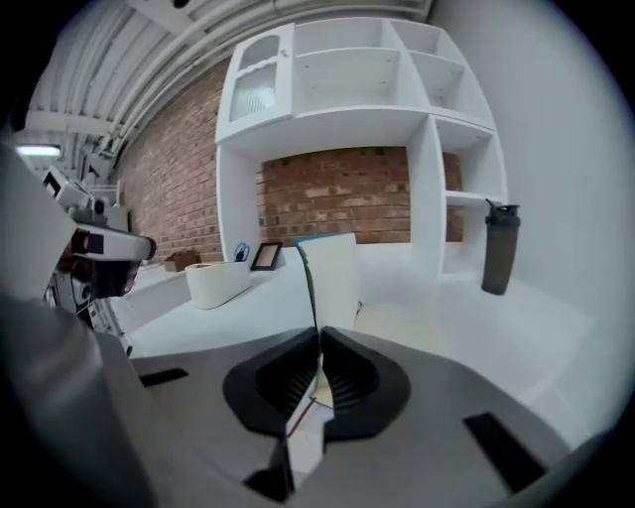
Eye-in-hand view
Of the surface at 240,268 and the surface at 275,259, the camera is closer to the surface at 240,268.
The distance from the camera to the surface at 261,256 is 25.6 inches.
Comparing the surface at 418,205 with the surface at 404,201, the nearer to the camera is the surface at 418,205.
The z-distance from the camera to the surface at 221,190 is 17.5 inches.
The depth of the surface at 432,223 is 15.6 inches.
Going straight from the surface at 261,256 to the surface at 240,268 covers 10.4 inches.
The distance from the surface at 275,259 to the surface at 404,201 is 24.9 inches.
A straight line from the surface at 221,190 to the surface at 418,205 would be 27.8 inches long.
